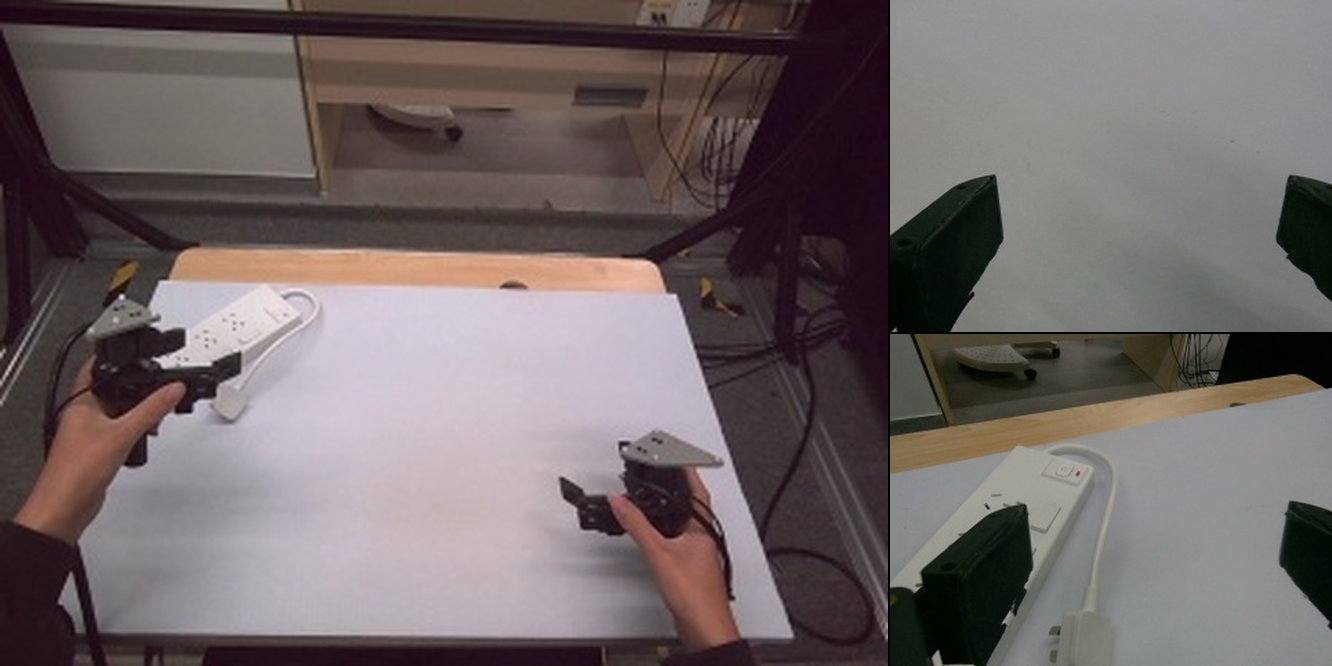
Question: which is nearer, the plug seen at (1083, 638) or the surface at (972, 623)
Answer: surface at (972, 623)

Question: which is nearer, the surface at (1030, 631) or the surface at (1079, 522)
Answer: surface at (1030, 631)

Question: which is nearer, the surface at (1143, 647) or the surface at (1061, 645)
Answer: surface at (1061, 645)

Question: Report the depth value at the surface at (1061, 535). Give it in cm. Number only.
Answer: 25.2

